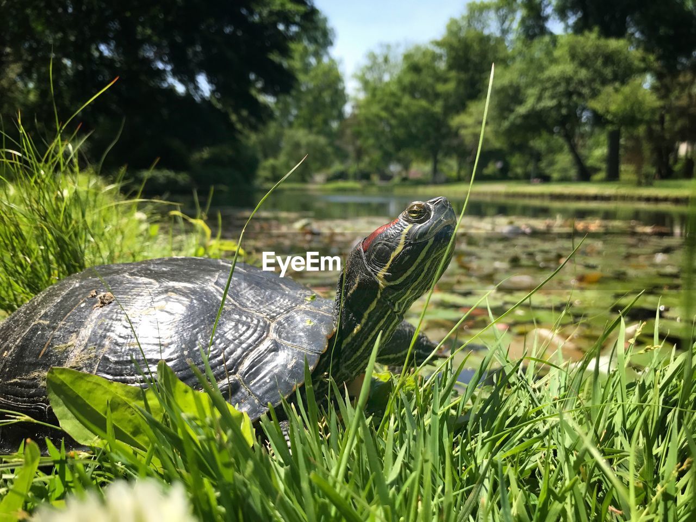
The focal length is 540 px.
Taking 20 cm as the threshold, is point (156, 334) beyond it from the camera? yes
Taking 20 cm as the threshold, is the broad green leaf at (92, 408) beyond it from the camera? yes
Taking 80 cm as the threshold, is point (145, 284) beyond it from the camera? no
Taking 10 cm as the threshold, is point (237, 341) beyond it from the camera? yes
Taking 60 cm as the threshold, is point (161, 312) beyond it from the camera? no
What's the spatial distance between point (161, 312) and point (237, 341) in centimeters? 5.5 cm
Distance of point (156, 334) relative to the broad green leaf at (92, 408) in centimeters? 7.9 cm
